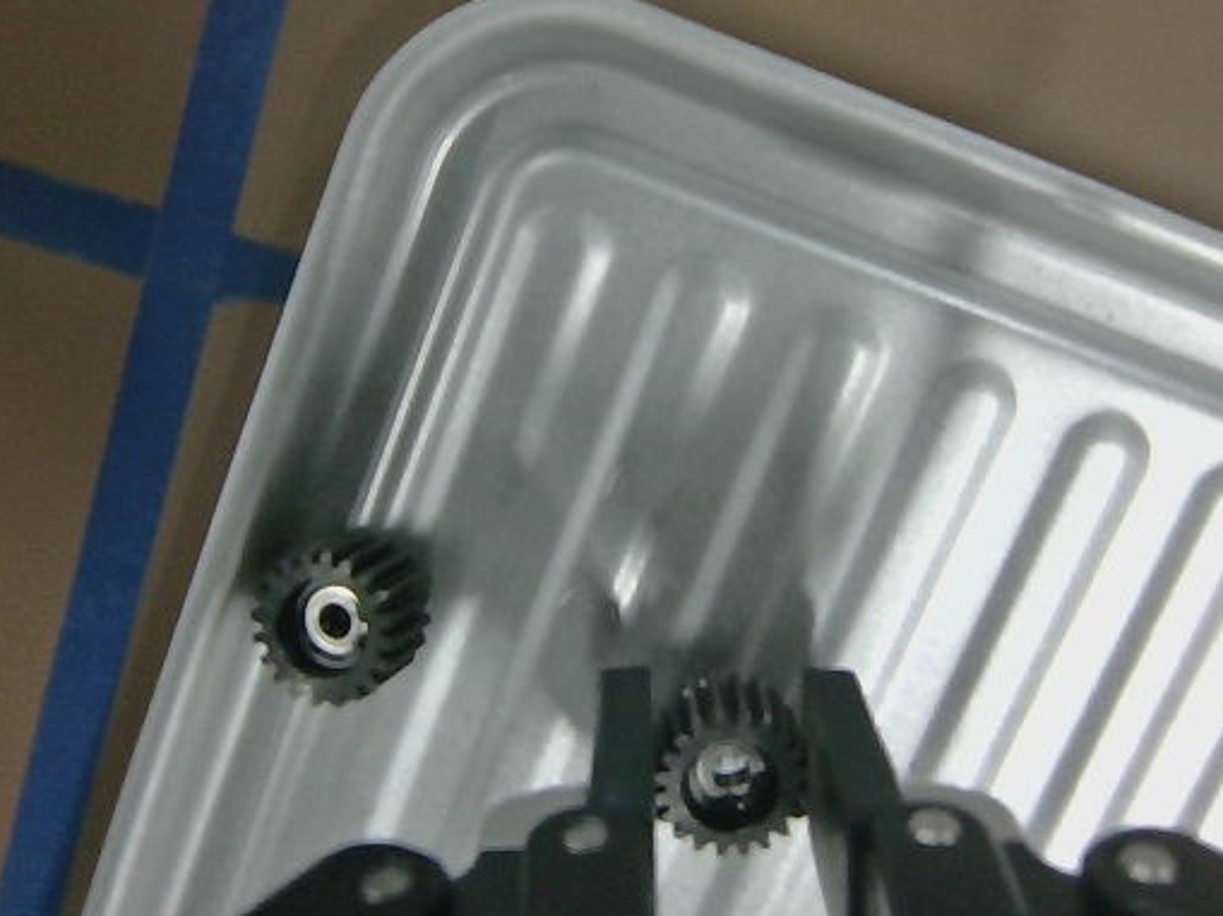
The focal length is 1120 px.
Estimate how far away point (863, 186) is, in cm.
15.0
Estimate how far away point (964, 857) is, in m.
0.11
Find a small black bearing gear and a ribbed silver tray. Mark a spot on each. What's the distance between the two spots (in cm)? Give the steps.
Small black bearing gear: pixel (342, 616), depth: about 15.2 cm
Ribbed silver tray: pixel (731, 364), depth: about 15.5 cm
Difference across the image: about 6.3 cm
Depth difference = 15.5 - 15.2 = 0.3 cm
Straight-line distance = sqrt(difference across the image^2 + depth difference^2) = sqrt(6.3^2 + 0.3^2) = 6.3 cm
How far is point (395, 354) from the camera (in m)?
0.15
